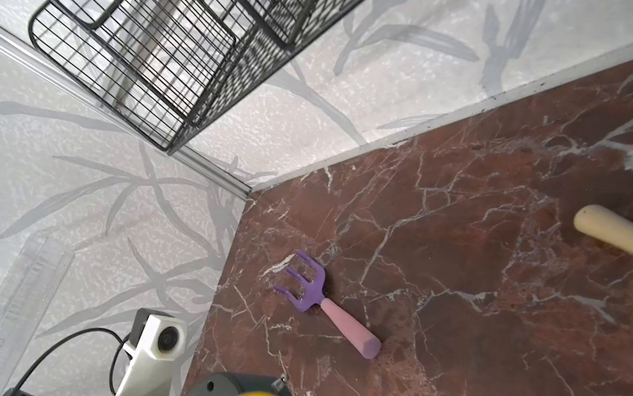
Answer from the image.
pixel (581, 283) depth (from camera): 32 cm.
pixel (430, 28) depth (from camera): 43 cm.
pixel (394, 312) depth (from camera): 41 cm.
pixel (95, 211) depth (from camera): 65 cm.
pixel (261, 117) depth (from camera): 64 cm.
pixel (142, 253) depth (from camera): 71 cm.
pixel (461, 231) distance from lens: 41 cm.
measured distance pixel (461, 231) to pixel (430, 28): 22 cm.
